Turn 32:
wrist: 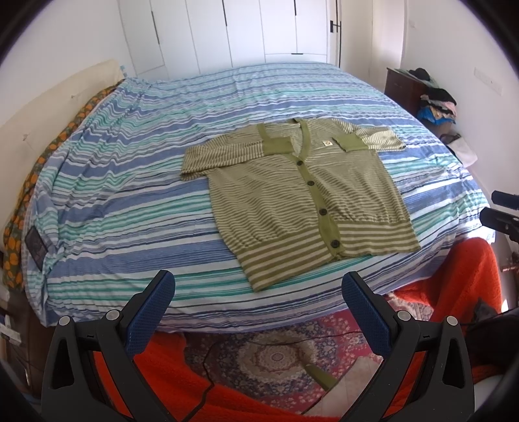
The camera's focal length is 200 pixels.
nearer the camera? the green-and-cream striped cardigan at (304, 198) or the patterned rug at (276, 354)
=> the green-and-cream striped cardigan
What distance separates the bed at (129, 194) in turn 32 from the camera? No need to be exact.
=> 503 millimeters
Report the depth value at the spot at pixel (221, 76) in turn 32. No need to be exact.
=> 1186 millimeters
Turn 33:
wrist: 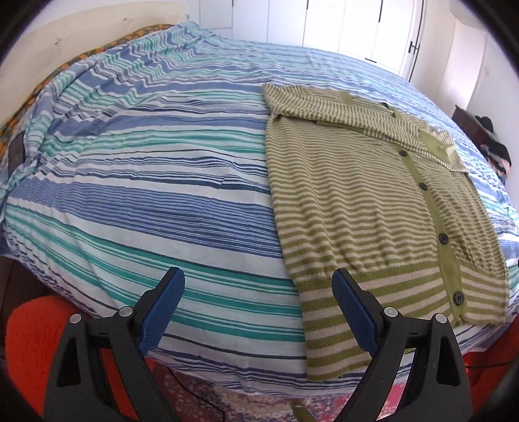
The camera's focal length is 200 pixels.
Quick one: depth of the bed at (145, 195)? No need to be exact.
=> 185 millimeters
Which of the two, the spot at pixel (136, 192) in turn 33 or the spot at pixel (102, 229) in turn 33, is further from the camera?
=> the spot at pixel (136, 192) in turn 33
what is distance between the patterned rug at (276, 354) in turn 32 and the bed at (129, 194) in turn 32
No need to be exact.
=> 741 millimeters
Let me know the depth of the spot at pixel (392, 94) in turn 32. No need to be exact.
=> 1441 millimeters
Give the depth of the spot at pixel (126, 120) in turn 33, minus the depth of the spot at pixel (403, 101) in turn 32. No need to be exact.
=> -1008 millimeters
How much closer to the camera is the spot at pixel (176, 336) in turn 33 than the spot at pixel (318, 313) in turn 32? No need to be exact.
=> 198 millimeters
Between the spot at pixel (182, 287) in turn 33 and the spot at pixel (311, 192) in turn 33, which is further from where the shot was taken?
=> the spot at pixel (311, 192) in turn 33
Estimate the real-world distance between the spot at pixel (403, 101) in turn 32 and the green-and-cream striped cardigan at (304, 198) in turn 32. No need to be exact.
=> 1924 millimeters
